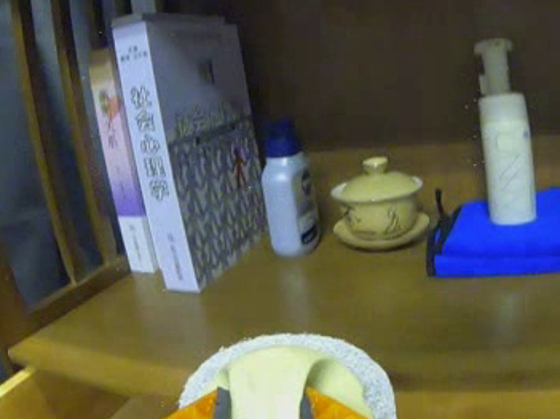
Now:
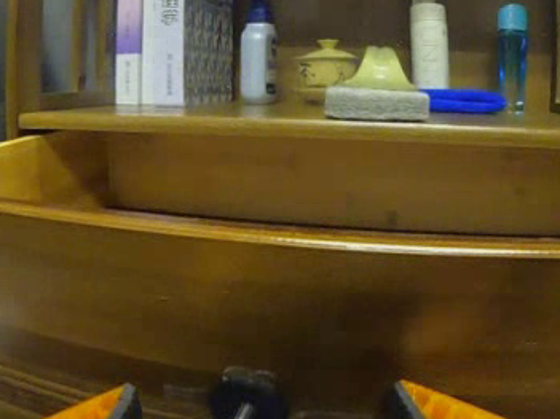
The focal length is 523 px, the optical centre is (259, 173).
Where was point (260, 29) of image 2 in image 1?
[285, 166]
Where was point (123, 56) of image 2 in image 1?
[125, 219]
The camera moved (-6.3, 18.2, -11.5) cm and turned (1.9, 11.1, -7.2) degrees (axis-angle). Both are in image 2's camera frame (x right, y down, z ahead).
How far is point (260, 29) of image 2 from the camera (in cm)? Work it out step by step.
Match in image 1: (285, 166)
Lens distortion: too large to triangulate
Depth by eye ≈ 54.2 cm
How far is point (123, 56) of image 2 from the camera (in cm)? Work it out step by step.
Match in image 1: (125, 219)
Lens distortion: too large to triangulate
Depth by eye ≈ 53.5 cm
